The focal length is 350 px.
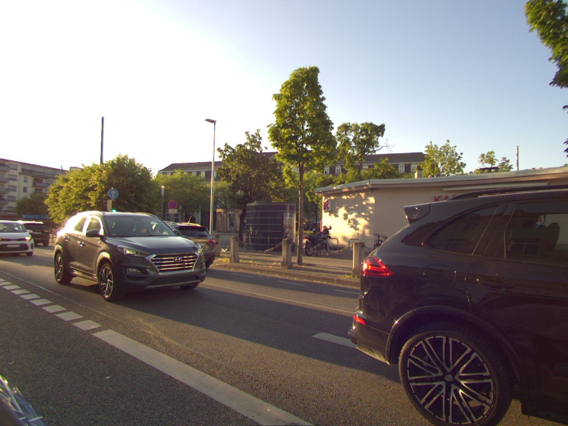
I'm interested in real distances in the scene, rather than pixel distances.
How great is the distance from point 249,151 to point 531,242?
22702 millimetres

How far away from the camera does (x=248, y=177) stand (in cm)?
2295

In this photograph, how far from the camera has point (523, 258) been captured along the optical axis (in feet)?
7.55

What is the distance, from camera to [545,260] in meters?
2.23

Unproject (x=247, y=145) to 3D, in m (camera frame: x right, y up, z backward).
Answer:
(-2.64, 4.74, -25.45)

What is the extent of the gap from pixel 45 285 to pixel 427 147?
33646 mm

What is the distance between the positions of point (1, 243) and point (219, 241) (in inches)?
387

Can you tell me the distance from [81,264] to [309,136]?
795 cm

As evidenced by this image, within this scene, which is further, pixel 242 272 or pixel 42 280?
pixel 242 272

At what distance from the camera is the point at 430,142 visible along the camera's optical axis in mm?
35303

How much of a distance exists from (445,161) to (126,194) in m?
29.6

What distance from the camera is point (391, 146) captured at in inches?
1072

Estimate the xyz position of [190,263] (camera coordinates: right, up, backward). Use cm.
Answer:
(-181, -95, -691)

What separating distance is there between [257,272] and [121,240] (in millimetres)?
6558

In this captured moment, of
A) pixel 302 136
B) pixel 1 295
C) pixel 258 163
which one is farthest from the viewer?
pixel 258 163

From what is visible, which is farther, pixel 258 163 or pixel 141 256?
pixel 258 163

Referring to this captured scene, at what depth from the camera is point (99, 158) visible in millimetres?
32032

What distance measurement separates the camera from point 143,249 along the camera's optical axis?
20.5ft

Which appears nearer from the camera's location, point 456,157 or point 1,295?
point 1,295

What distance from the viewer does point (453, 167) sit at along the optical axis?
1356 inches

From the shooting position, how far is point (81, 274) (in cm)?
727

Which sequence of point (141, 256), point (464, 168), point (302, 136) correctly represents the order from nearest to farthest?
point (141, 256) → point (302, 136) → point (464, 168)

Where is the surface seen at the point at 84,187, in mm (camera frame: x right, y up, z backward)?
(-17980, 2245, -32113)
